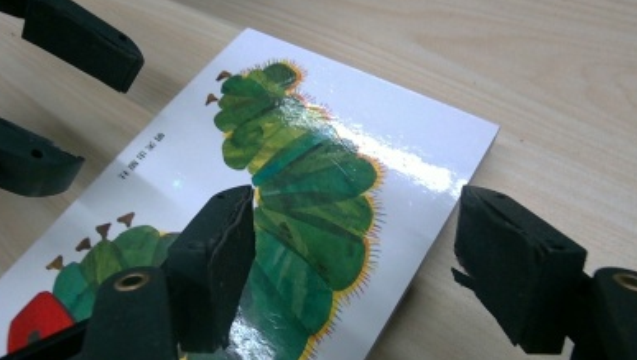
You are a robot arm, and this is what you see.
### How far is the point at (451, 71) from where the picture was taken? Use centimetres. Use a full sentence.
The point at (451, 71) appears at a camera distance of 16.7 cm.

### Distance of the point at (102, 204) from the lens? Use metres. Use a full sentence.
Along the camera's viewing axis, the point at (102, 204) is 0.144 m out.

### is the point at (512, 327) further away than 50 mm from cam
Yes

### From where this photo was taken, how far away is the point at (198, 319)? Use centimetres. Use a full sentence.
The z-distance from the camera to the point at (198, 319) is 6.7 cm.

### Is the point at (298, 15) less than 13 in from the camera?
Yes

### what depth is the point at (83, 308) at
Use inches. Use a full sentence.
Relative to the camera, the point at (83, 308) sits at a depth of 4.2 in.

